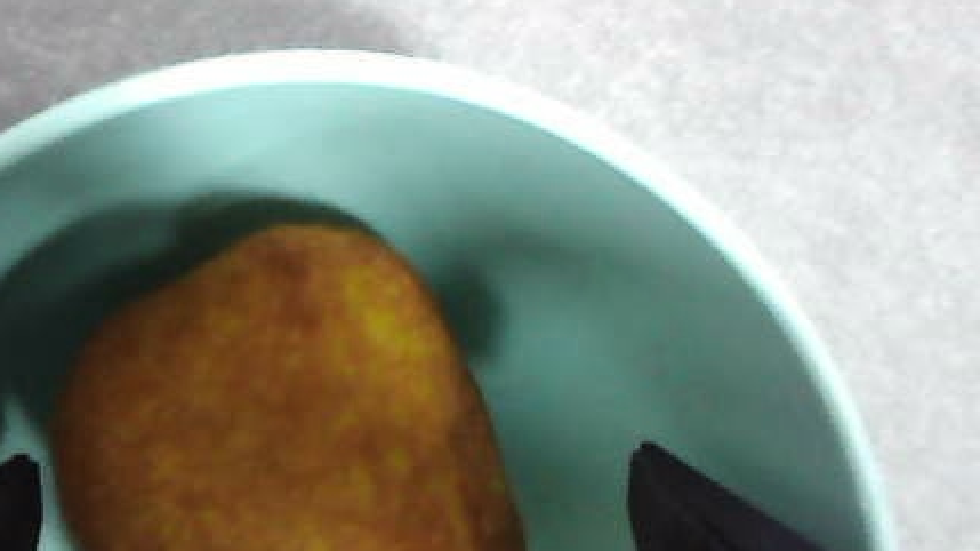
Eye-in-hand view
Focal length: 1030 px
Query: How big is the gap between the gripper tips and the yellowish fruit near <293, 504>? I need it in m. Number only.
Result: 0.013
